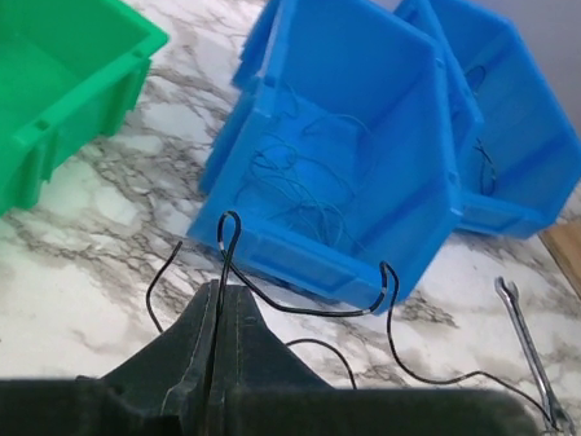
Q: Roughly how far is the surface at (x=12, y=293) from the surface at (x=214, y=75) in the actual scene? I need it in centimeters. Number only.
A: 27.0
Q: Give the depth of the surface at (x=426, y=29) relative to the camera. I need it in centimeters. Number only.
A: 48.1
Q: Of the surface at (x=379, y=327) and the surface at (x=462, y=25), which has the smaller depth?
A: surface at (x=379, y=327)
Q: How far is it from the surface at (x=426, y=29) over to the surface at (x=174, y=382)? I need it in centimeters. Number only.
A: 47.3
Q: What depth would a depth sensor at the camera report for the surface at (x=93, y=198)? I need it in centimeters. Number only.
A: 33.1
